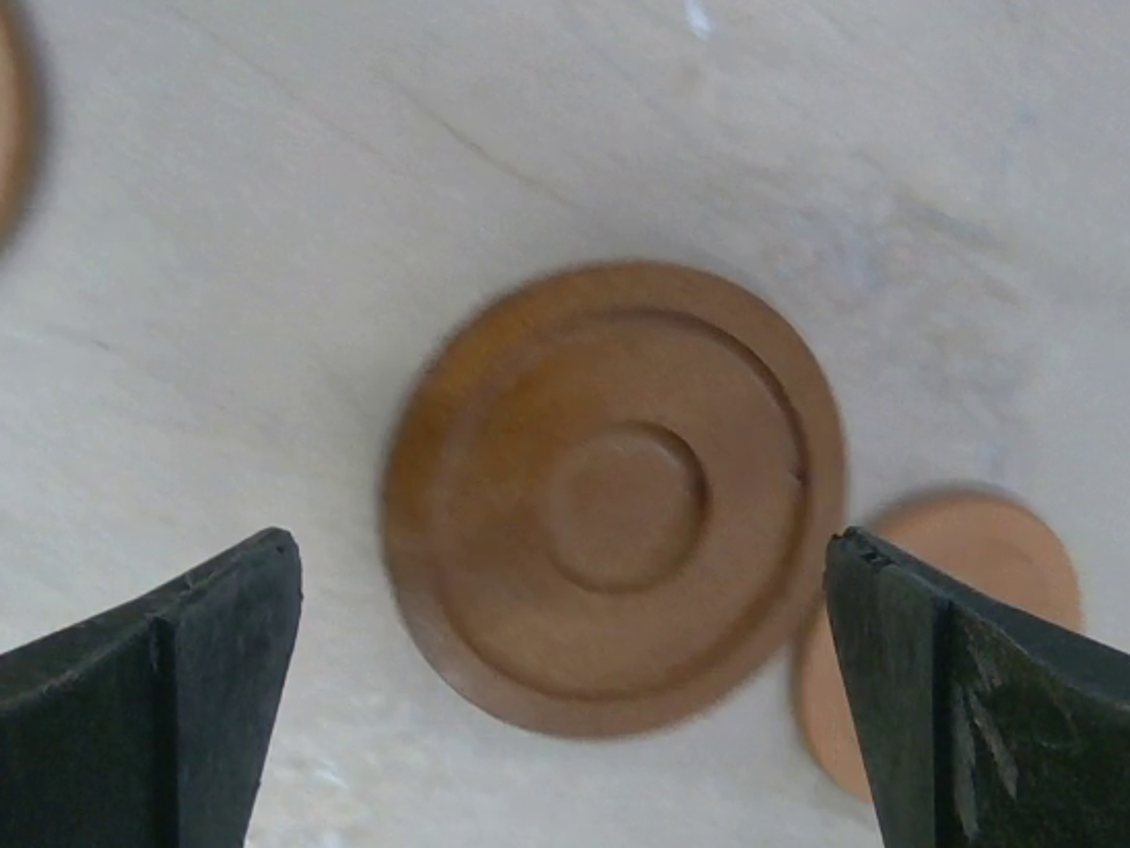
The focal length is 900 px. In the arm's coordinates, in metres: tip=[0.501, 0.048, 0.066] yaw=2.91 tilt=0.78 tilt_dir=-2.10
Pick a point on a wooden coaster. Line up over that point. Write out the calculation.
Wooden coaster: pixel (617, 469)
Going straight down, the gripper lands at: (500, 489)
Offset right in the picture ≈ 0.027 m
Offset up in the picture ≈ 0.003 m
Picture right, in the arm's axes = (cos(yaw), sin(yaw)) = (cos(2.91), sin(2.91)) = (-0.973, 0.230)
Picture up, in the arm's axes = (-sin(yaw), cos(yaw)) = (-0.230, -0.973)
Move = offset right × picture right + offset up × picture up = 0.027 × (-0.973, 0.230) + 0.003 × (-0.230, -0.973) = (-0.027, 0.003) m
Target = tip + move = (0.501, 0.048) + (-0.027, 0.003) = (0.474, 0.051) m
Length of the move = √((-0.027)² + 0.003²) = 0.027 m
Already lined up (within 0.02 m)? 0.027 ≥ 0.02, so no
